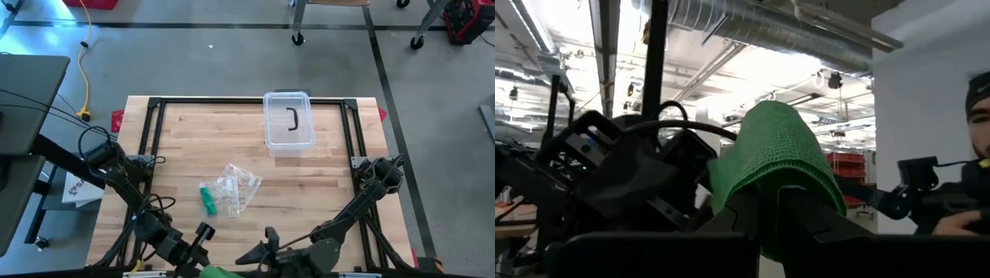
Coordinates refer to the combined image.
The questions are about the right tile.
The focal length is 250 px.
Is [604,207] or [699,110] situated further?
[699,110]

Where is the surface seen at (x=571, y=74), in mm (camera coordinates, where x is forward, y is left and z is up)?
(3770, 2616, 1014)

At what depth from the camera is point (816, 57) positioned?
322.6 centimetres

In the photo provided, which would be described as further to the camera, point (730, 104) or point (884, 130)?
point (730, 104)

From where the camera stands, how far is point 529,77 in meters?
3.939

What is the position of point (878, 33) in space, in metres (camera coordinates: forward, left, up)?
(2.864, -1.547, 1.242)

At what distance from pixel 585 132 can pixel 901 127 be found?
3349 mm

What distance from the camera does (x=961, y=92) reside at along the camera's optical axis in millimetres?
2481

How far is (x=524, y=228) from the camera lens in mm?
1550

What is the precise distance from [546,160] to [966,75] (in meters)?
3.346

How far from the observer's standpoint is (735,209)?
71 mm

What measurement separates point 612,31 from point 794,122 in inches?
104.65

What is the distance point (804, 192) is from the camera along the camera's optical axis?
8.4 cm

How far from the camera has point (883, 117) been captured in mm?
3094

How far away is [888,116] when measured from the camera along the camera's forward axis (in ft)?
9.977

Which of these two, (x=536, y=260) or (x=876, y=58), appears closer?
(x=536, y=260)

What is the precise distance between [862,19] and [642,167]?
3758 millimetres
